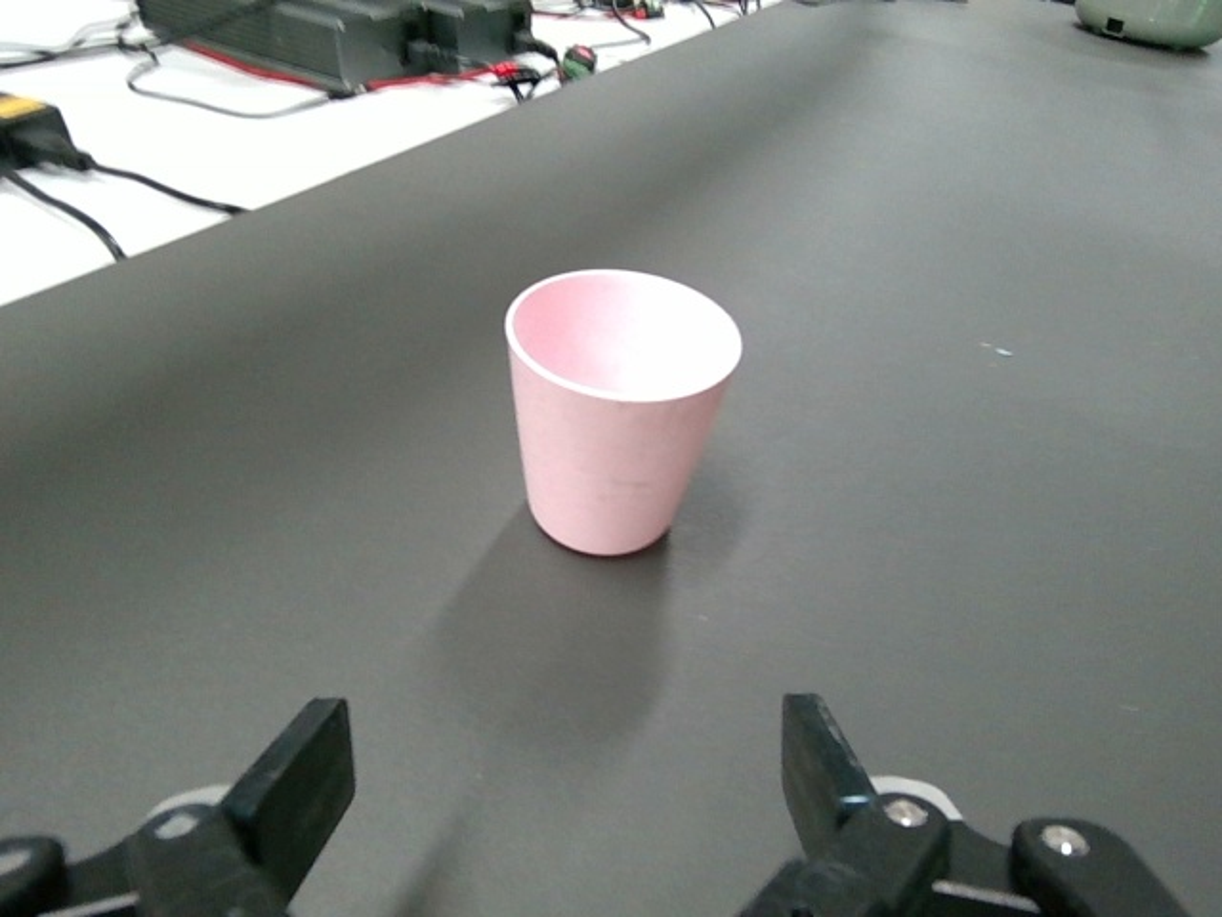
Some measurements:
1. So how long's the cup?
3.9 inches.
